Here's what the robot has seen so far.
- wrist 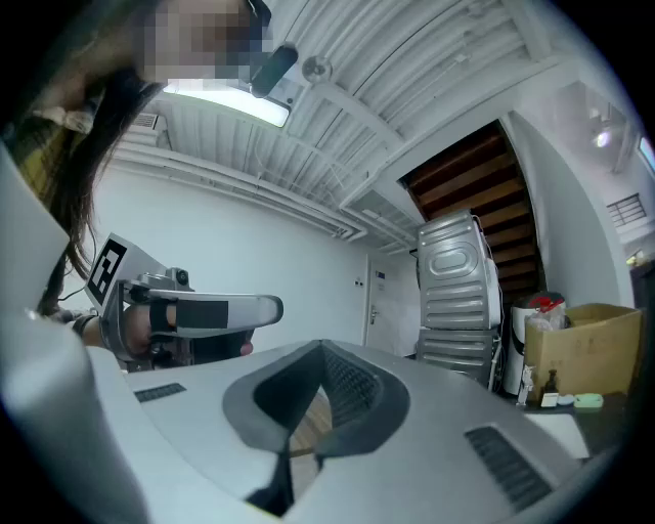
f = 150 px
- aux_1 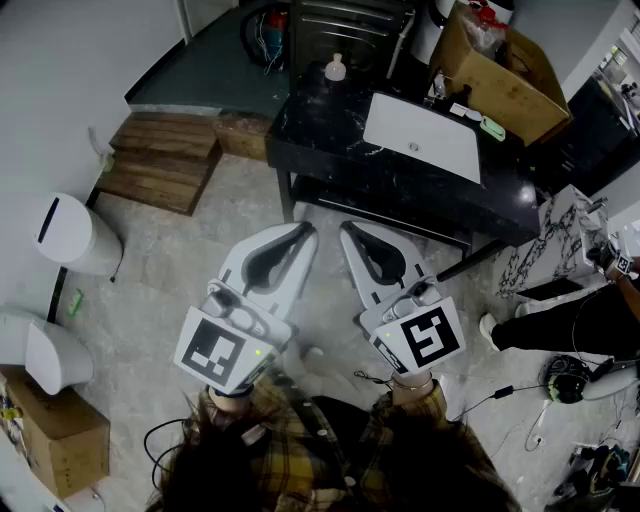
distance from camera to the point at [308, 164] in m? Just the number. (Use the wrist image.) 1.67
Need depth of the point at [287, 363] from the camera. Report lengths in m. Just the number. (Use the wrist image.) 0.07
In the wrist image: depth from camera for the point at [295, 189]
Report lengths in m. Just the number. 2.11
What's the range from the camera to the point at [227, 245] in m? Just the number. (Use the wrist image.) 1.72
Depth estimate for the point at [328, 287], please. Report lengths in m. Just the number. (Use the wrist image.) 2.29
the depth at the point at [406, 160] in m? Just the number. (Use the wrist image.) 1.23
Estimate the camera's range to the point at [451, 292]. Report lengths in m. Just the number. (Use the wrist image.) 0.84
